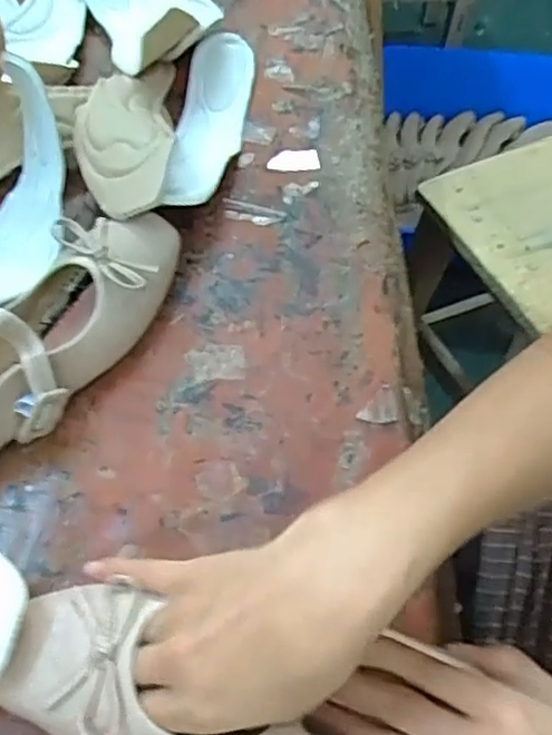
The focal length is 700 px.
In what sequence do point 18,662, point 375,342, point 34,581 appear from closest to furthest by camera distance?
point 18,662
point 34,581
point 375,342

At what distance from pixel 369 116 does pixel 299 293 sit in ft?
0.620

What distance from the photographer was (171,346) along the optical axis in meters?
0.463

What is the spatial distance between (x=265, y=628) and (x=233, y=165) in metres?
0.372

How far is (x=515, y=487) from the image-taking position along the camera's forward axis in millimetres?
312

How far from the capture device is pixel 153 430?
43.1 cm

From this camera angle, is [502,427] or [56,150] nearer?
[502,427]

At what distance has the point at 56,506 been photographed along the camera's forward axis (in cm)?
40.3

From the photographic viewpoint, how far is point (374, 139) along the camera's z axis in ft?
1.897

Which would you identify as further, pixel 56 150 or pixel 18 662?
pixel 56 150

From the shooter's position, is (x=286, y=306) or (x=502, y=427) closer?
(x=502, y=427)

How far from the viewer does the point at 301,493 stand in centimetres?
41.9

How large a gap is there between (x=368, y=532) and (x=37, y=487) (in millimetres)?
218

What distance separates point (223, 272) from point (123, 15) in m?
0.320

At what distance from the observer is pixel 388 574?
0.282 m

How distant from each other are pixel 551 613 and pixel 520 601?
0.063ft

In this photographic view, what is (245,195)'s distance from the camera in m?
0.539

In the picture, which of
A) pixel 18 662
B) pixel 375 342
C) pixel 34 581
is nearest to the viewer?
pixel 18 662

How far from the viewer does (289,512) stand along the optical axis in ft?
1.353

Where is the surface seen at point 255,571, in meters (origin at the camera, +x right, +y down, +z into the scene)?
(-0.010, 0.085, 0.295)

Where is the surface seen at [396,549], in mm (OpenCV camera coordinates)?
(45, 71, 284)

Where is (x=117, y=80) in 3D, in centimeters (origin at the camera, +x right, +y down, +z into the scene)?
(-13.0, -23.2, 54.9)

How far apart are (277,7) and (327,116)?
0.523 feet
